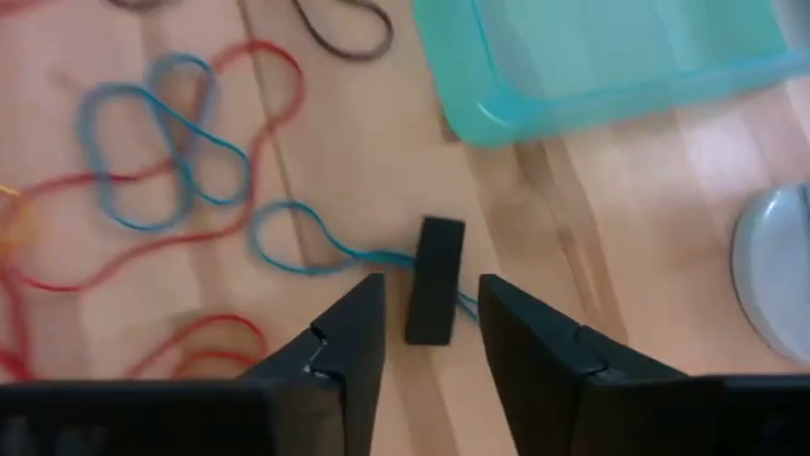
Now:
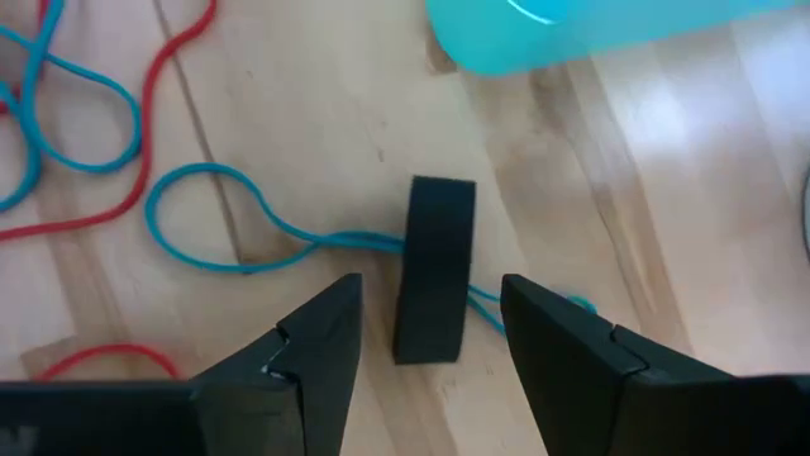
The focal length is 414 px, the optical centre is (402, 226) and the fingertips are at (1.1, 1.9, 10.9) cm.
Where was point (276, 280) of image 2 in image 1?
[329, 281]
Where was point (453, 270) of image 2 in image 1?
[446, 279]
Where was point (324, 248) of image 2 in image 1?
[362, 261]
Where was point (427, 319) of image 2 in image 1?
[428, 313]
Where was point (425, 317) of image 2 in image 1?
[427, 311]
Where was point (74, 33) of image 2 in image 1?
[213, 115]
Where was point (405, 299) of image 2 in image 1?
[414, 299]
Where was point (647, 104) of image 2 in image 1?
[604, 168]
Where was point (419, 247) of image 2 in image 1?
[425, 263]
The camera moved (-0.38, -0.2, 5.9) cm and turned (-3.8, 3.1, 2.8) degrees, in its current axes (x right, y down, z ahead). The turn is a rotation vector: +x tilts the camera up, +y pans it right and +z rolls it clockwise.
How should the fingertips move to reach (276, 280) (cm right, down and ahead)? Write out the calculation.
Same point in image 1: (329, 281)
Lens distortion: small
Corrected for the turn = (329, 281) rotated by (3.8, -3.1, -2.8) degrees = (308, 258)
Shift in x = 308 − 276 = 32 px
Pixels from centre = 308 − 402 = -94 px
Depth = (focal length × move right − pixels from centre × move ahead) / shift = (414 × (-0.38) − (-94) × 5.9) / 32 = (-157.32 − (-554.6)) / 32 = 397.28 / 32 = 12.4 cm
Right of the camera = (x − centre x) × depth / focal length = (276 − 402) × 12.4 / 414 = -3.8 cm
Down from the camera = (y − centre y) × depth / focal length = (280 − 226) × 12.4 / 414 = 1.6 cm
Offset = (right, down, depth) − fingertips = (-3.8, 1.6, 12.4) − (1.1, 1.9, 10.9) = (-4.9, -0.3, 1.5) cm
Between the fingers? maybe
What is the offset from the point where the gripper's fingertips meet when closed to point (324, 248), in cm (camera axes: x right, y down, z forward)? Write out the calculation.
Same point in image 1: (362, 261)
Lens distortion: small
Corrected for the turn = (362, 261) rotated by (3.8, -3.1, -2.8) degrees = (341, 236)
Shift in x = 341 − 324 = 17 px
Pixels from centre = 341 − 402 = -61 px
Depth = (focal length × move right − pixels from centre × move ahead) / shift = (414 × (-0.38) − (-61) × 5.9) / 17 = (-157.32 − (-359.9)) / 17 = 202.58 / 17 = 11.9 cm
Right of the camera = (x − centre x) × depth / focal length = (324 − 402) × 11.9 / 414 = -2.2 cm
Down from the camera = (y − centre y) × depth / focal length = (248 − 226) × 11.9 / 414 = 0.6 cm
Offset = (right, down, depth) − fingertips = (-2.2, 0.6, 11.9) − (1.1, 1.9, 10.9) = (-3.3, -1.3, 1.0) cm
Between the fingers? maybe
